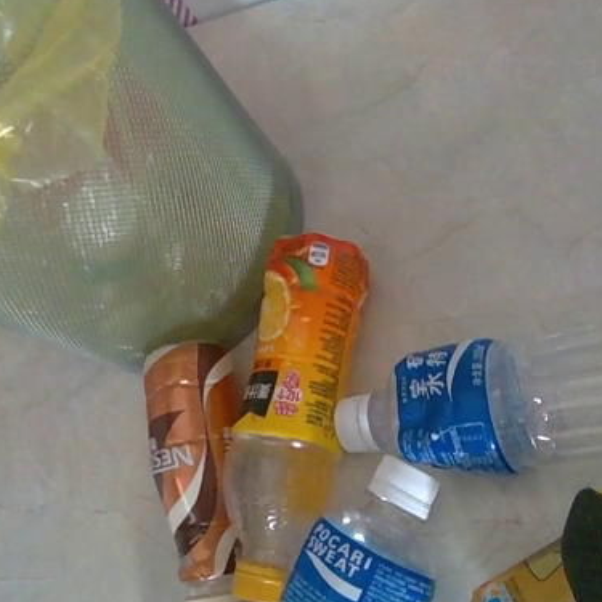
The arm's lateral step to align the jaws with the orange label at <318, 273> is 4 cm to the right.
To center on the orange-red label at <190, 382>, the arm must translate left.
The forward distance from the fingertips along the approach axis to the orange label at <318, 273> is 26 cm.
Along where the gripper points, the separation between its tips and the orange-red label at <190, 382> is 25 cm.
